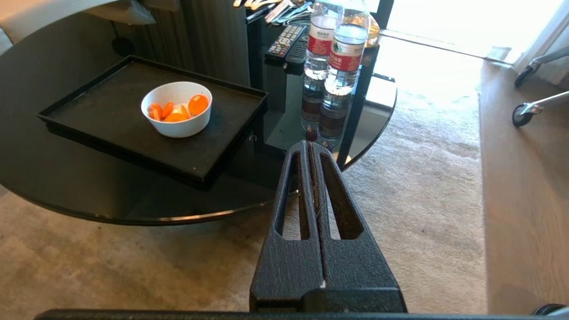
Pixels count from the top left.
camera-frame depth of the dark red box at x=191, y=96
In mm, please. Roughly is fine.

can't see any dark red box

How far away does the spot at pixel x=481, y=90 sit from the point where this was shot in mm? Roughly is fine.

approximately 1415 millimetres

